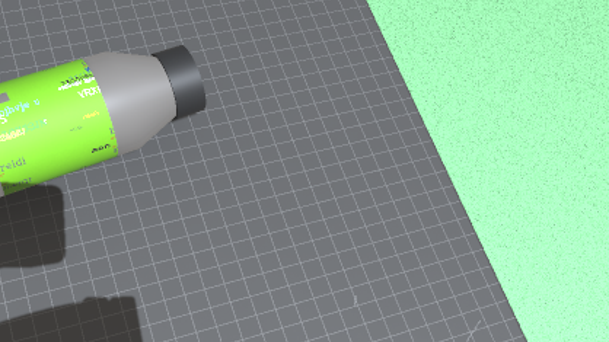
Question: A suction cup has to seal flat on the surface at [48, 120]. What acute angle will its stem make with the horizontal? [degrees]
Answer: 61°

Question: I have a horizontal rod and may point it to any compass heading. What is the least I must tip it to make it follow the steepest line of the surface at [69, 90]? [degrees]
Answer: 5°

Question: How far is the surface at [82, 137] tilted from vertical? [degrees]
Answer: 32°

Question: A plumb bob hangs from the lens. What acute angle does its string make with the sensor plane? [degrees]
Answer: 59°

